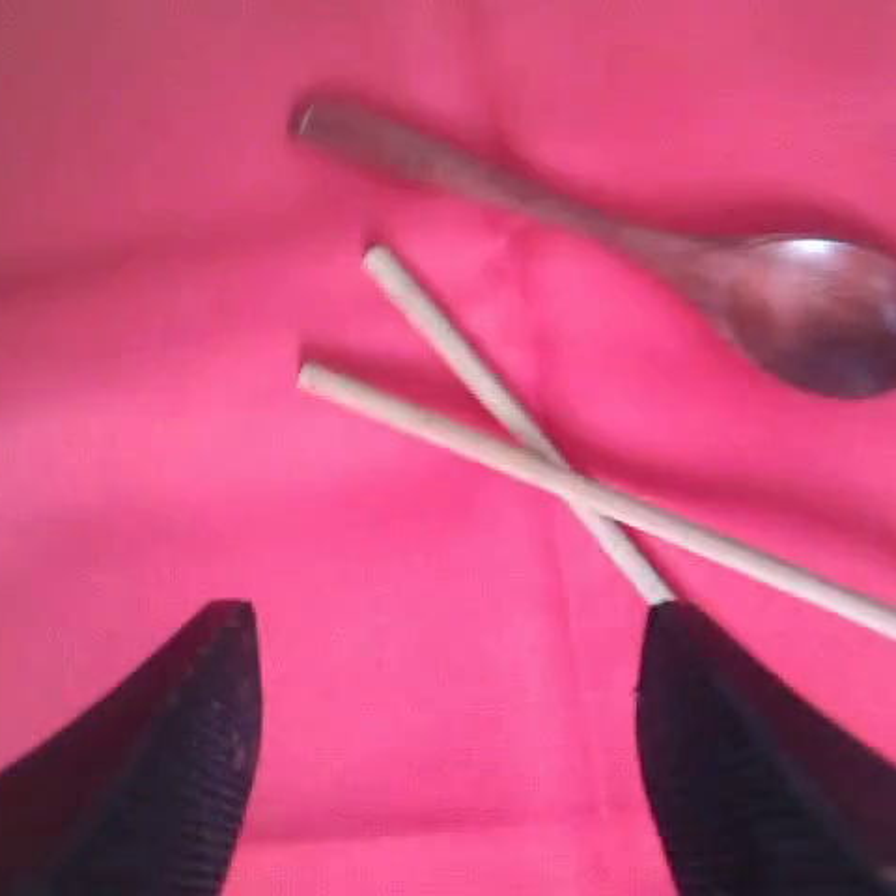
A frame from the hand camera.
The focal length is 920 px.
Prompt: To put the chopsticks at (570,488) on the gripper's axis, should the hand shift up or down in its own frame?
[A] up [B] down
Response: B

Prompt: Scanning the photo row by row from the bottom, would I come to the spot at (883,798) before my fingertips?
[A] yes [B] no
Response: A

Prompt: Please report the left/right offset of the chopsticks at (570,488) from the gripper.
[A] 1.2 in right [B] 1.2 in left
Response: A

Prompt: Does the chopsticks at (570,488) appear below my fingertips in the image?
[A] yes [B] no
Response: B

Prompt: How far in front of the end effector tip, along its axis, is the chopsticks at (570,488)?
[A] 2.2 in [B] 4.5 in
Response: B

